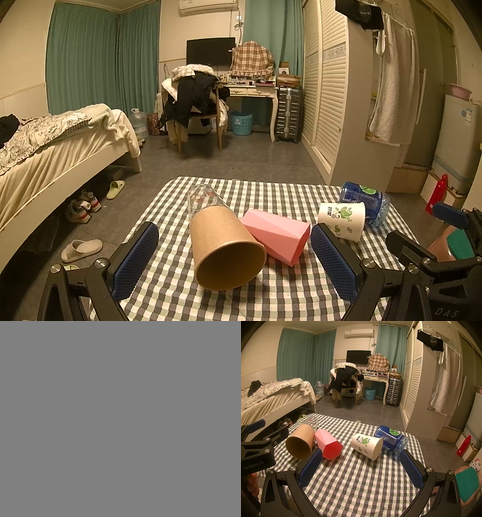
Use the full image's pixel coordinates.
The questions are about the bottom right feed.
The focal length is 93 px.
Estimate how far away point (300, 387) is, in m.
1.126
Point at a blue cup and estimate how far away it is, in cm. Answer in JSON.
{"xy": [390, 438], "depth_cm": 27.9}
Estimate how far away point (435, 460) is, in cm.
82.8
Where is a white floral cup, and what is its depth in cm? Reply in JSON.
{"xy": [367, 446], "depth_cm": 24.6}
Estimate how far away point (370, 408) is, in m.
2.006
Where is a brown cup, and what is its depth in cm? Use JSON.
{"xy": [300, 444], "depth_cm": 26.2}
